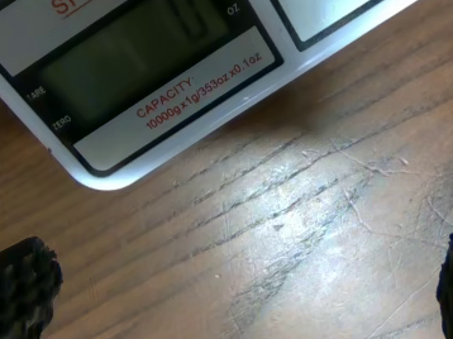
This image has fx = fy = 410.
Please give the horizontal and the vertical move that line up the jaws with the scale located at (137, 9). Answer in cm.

left 3.1; up 5.1

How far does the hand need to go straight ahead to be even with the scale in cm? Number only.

4.4

